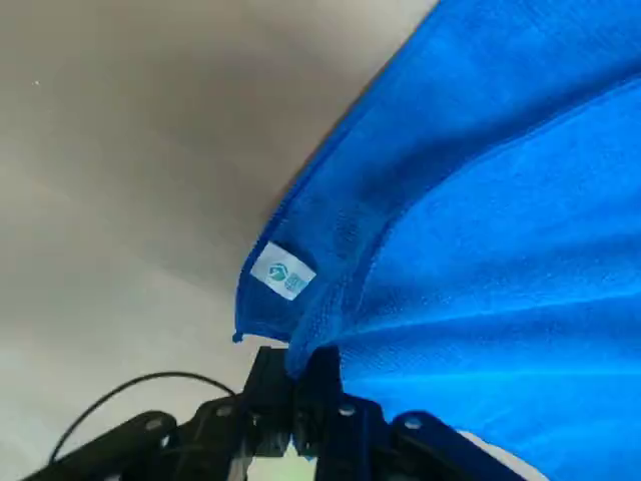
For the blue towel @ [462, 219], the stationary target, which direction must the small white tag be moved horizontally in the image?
Right.
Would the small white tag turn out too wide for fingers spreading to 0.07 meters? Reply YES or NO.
NO.
